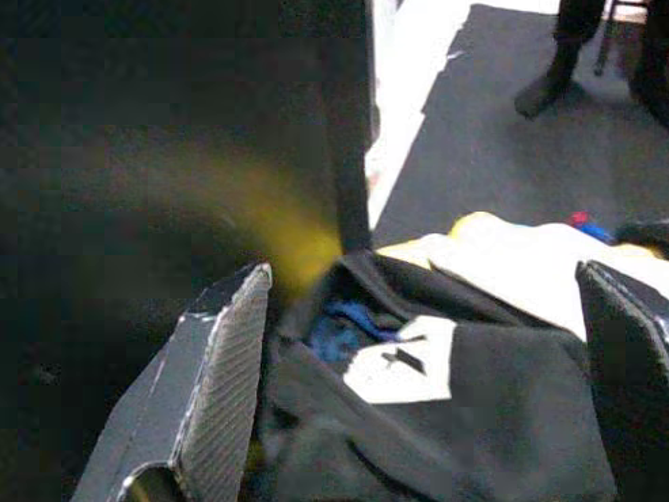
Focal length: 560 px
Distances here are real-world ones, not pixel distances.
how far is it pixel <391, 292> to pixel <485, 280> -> 0.045 metres
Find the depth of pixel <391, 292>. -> 0.264 metres
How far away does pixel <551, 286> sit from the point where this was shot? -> 0.242 metres
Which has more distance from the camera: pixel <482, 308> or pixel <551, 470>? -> pixel <482, 308>
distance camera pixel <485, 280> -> 0.248 metres
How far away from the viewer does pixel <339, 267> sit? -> 0.277 metres
